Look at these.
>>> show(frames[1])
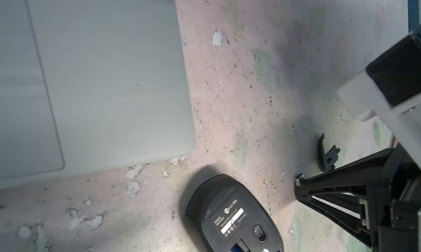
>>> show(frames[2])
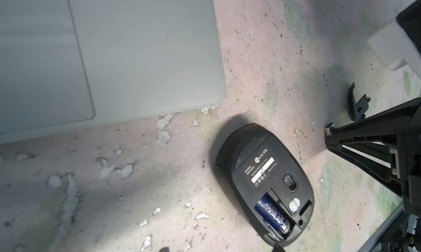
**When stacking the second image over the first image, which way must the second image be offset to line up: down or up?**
down

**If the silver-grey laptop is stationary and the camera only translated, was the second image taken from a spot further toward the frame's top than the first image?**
no

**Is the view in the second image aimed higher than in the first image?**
no

